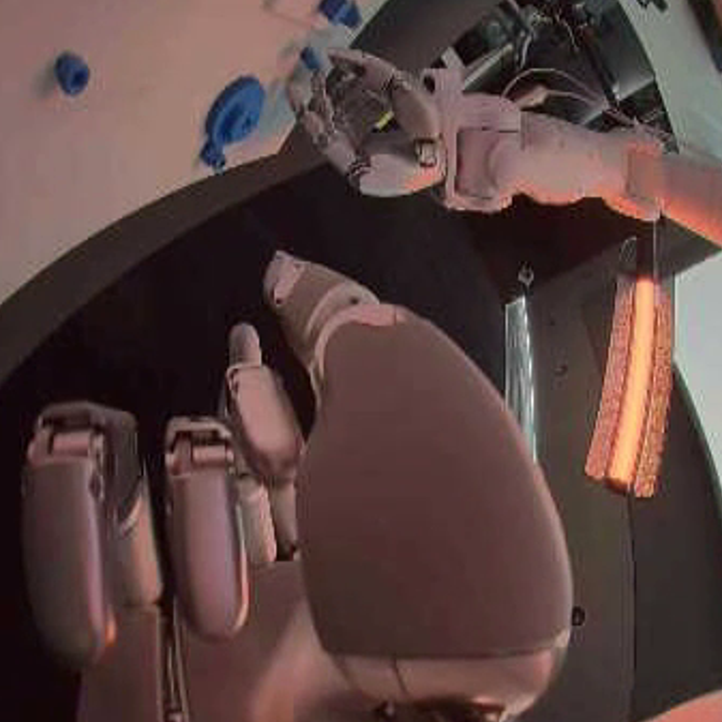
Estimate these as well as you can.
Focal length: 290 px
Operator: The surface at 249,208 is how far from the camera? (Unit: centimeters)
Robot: 43.4
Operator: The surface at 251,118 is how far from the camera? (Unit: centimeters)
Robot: 21.5
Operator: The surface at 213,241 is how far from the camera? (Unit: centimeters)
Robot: 36.8
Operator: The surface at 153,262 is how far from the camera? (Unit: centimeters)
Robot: 28.8
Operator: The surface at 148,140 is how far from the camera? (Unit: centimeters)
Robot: 15.0
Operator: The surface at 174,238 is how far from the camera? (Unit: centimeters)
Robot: 31.3
